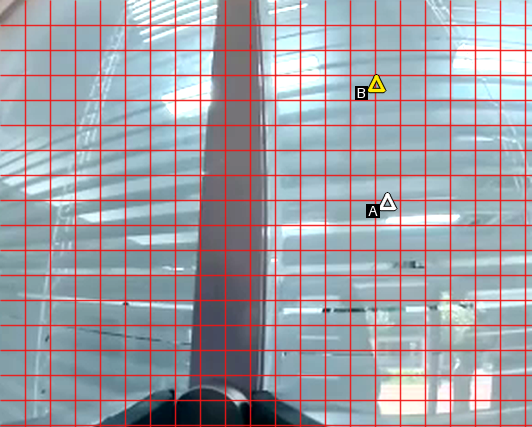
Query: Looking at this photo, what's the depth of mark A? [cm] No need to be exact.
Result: approximately 14 cm
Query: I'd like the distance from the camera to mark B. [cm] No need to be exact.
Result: approximately 17 cm
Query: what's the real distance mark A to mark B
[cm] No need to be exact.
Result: approximately 8 cm
